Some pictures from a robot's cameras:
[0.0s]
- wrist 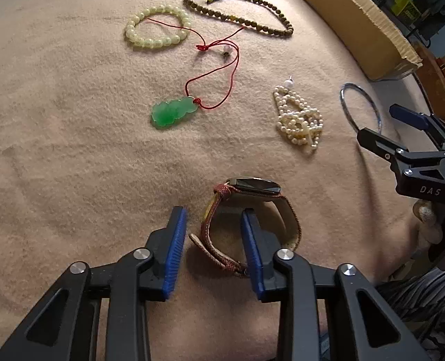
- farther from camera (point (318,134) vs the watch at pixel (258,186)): point (318,134)
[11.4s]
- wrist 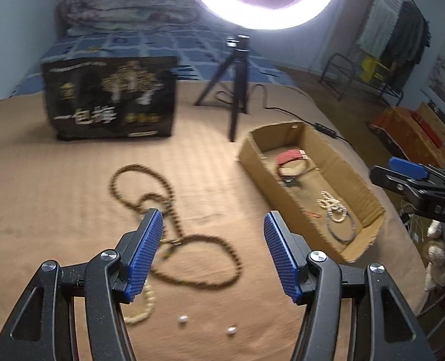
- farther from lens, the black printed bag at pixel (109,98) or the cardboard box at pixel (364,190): cardboard box
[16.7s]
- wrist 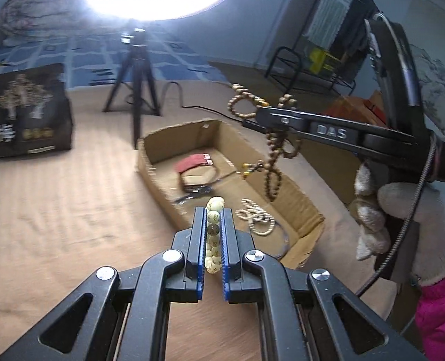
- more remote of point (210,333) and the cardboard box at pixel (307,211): cardboard box at pixel (307,211)
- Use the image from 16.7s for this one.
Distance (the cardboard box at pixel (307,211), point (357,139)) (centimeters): 23
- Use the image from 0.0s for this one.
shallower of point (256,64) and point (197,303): point (197,303)
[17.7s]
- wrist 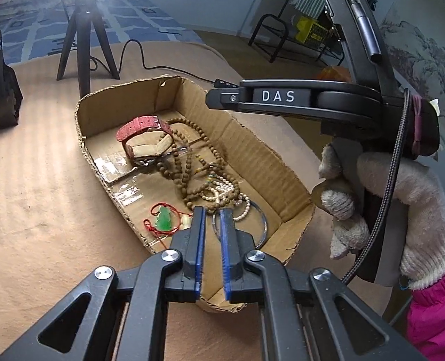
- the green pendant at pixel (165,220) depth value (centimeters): 22
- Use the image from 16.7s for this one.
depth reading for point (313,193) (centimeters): 43
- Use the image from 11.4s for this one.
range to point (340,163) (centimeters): 37
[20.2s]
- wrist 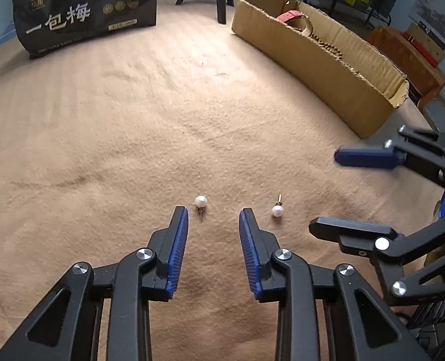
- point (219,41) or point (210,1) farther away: point (210,1)
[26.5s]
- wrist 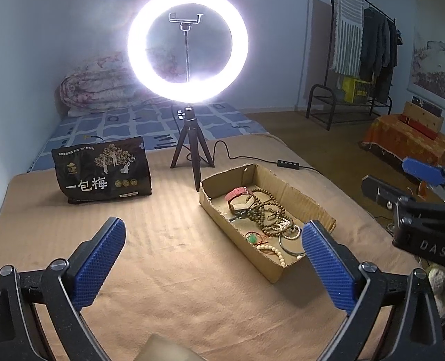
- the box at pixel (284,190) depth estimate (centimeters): 48
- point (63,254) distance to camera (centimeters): 33
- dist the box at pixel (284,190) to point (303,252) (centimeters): 16
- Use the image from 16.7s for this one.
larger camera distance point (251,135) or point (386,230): point (251,135)
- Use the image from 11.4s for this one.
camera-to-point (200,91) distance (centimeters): 51
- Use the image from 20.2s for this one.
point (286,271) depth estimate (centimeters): 7
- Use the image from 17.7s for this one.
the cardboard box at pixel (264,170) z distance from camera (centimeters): 27
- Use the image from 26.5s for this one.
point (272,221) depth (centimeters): 46
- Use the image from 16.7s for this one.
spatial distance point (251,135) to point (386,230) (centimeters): 39
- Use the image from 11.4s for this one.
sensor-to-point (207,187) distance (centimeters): 33
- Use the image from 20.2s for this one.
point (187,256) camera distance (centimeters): 14
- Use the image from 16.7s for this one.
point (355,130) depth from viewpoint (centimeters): 11
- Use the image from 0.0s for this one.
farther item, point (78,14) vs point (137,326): point (78,14)
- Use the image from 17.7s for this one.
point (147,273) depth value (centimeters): 6
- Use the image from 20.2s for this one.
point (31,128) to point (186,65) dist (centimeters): 19
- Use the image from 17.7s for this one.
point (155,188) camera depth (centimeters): 24
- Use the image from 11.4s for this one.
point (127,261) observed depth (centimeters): 7
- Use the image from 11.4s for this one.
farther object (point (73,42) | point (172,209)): point (73,42)
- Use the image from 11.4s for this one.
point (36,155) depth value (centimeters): 27
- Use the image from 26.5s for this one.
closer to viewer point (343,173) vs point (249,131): point (249,131)
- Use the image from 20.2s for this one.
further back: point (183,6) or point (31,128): point (183,6)
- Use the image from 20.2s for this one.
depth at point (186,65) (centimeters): 22
